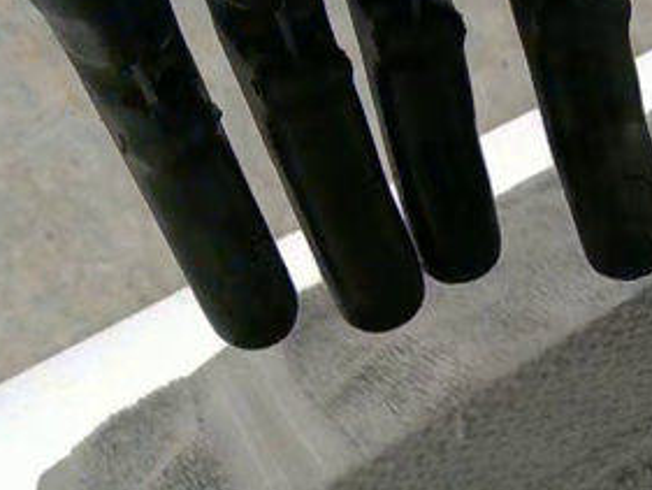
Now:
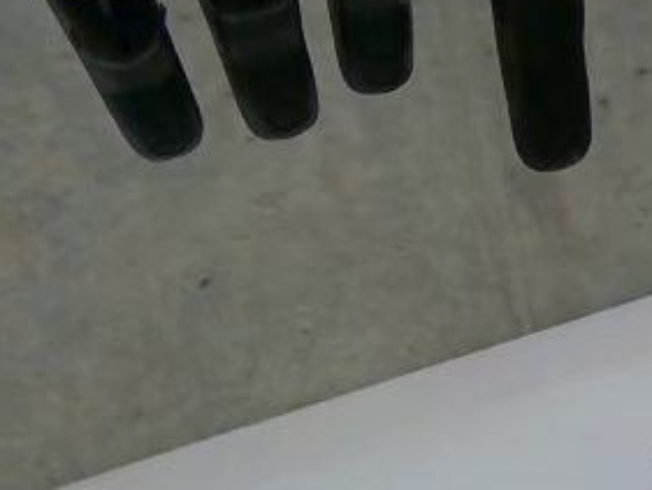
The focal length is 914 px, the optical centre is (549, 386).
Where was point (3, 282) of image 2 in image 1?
[51, 107]
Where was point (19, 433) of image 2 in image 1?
[104, 257]
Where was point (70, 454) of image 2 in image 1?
[156, 270]
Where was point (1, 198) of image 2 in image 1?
[26, 19]
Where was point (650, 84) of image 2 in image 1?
out of view
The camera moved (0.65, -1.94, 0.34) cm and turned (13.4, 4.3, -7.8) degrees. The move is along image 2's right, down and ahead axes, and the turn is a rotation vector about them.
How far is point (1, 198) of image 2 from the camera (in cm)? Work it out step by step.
Same point in image 1: (26, 19)
Lens distortion: too large to triangulate
Depth ~ 54.3 cm
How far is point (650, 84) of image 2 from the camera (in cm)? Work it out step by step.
Same point in image 1: out of view, so can't triangulate
Depth ~ 69.1 cm
